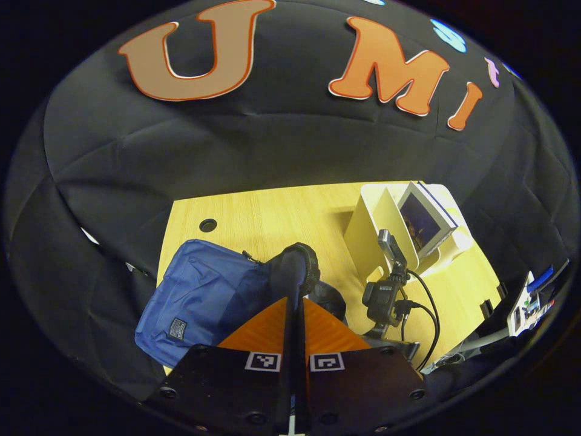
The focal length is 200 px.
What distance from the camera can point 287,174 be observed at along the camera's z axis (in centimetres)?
61.4

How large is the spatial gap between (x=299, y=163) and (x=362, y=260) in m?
0.37

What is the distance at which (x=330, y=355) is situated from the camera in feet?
0.20

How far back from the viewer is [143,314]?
0.24 metres

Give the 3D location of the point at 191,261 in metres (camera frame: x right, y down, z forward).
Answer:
(-0.202, 0.100, 0.348)

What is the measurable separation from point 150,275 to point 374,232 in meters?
0.93

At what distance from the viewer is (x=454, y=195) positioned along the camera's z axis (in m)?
0.71

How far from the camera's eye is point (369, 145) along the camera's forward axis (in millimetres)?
545

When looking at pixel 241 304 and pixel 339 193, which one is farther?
pixel 339 193

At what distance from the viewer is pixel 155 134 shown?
1.136 feet

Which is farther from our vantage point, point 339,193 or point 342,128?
point 339,193

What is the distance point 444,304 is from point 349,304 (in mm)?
321

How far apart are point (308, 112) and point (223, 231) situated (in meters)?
0.43

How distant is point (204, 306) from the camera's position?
0.30 m

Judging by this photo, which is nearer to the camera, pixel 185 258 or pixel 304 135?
pixel 185 258

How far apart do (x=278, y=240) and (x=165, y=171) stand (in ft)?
1.33

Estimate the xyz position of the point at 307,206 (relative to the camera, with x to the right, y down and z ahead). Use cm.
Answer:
(5.7, -4.2, 63.1)

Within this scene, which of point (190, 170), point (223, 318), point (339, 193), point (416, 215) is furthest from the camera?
point (339, 193)

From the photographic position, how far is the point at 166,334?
0.24 metres

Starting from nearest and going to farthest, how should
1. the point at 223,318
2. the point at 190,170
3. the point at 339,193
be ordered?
the point at 223,318 → the point at 190,170 → the point at 339,193

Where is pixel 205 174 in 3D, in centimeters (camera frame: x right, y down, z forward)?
(-25.6, -15.2, 53.1)

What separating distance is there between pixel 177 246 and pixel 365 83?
2.305 ft

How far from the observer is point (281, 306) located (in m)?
0.12
